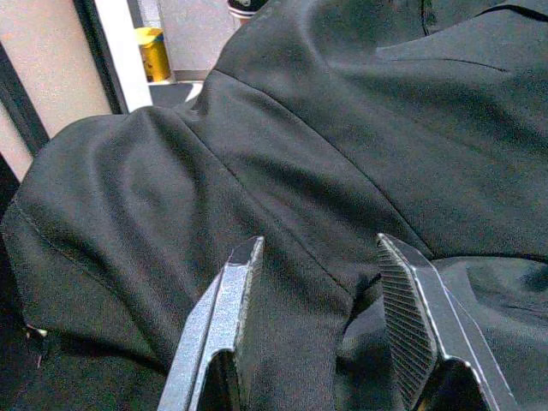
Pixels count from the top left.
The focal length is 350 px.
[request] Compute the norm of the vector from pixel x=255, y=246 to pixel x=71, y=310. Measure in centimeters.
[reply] 7.4
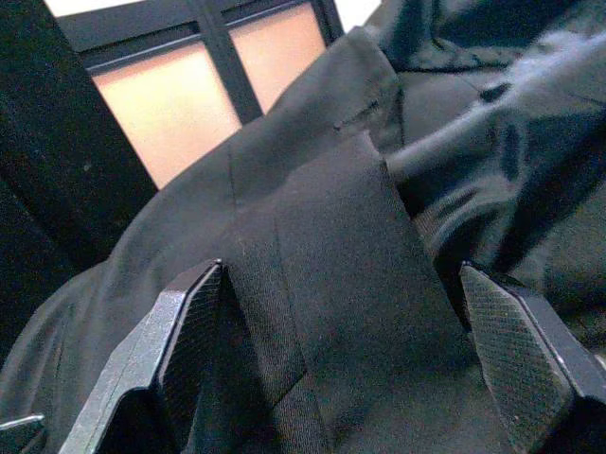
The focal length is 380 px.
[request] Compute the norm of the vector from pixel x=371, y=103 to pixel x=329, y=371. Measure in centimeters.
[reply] 12.4
